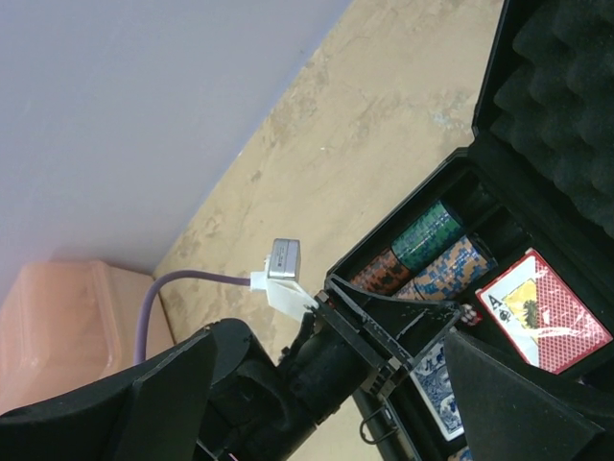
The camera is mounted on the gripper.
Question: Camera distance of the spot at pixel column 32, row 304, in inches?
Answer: About 24.4 in

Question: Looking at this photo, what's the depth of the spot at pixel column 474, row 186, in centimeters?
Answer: About 40.5 cm

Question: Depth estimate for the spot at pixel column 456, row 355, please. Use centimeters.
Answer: About 12.8 cm

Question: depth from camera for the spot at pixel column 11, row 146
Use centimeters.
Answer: About 56.5 cm

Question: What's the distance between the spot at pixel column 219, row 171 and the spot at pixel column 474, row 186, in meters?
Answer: About 0.457 m

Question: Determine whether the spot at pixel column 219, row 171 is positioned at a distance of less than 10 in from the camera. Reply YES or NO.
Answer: NO

